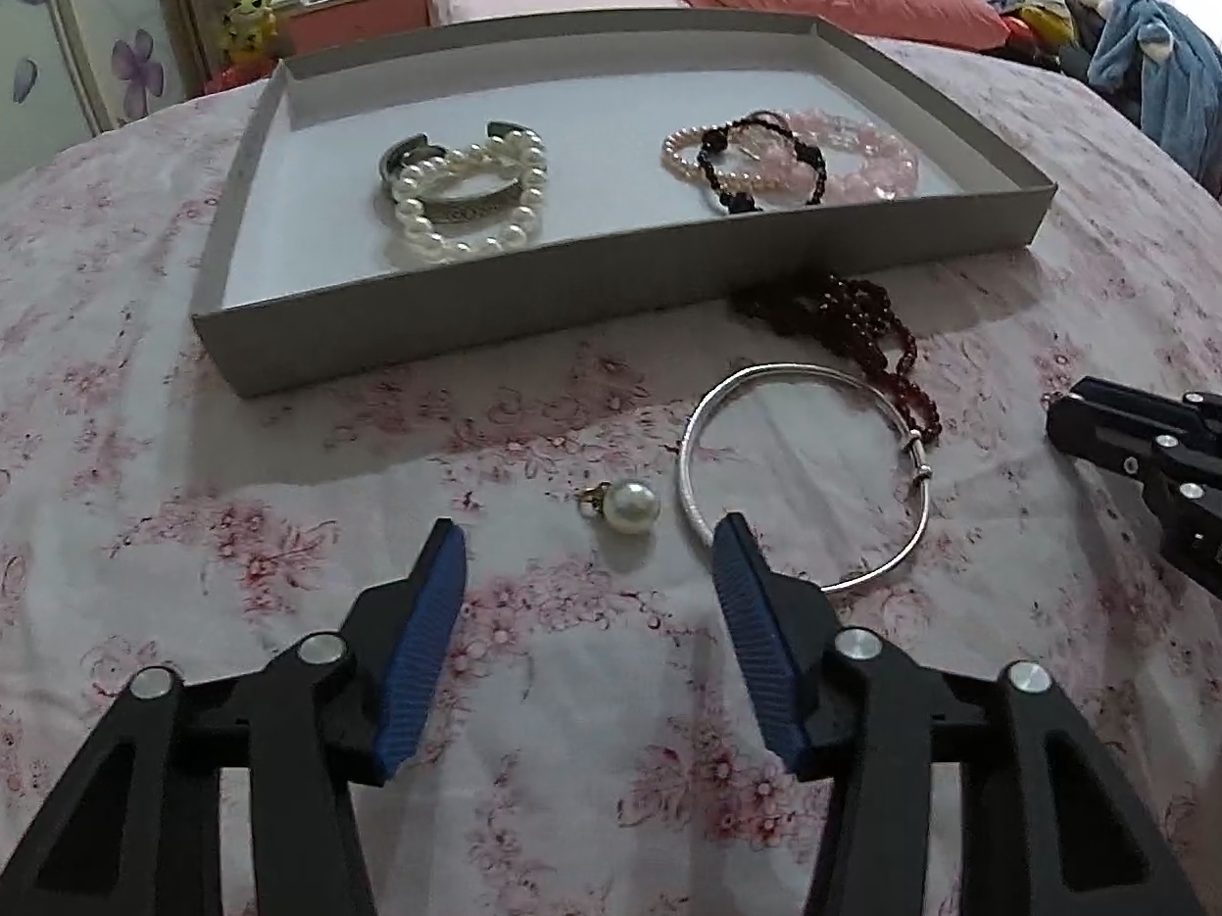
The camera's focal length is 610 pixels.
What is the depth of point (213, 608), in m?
0.120
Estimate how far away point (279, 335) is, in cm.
14.6
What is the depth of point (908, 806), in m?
0.046
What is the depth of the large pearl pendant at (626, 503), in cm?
14.3
